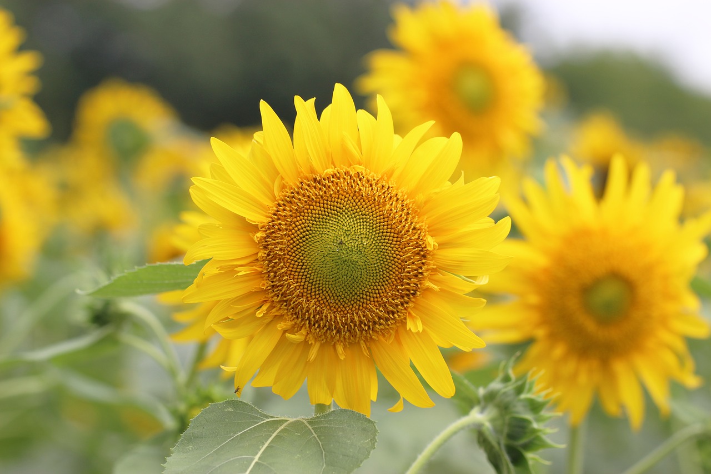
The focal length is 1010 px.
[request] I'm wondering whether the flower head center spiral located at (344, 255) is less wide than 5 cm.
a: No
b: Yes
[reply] a
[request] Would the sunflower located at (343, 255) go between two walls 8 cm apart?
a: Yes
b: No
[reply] b
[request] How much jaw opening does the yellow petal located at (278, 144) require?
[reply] 1.3 cm
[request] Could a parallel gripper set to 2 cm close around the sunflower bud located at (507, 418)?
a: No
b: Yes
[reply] a
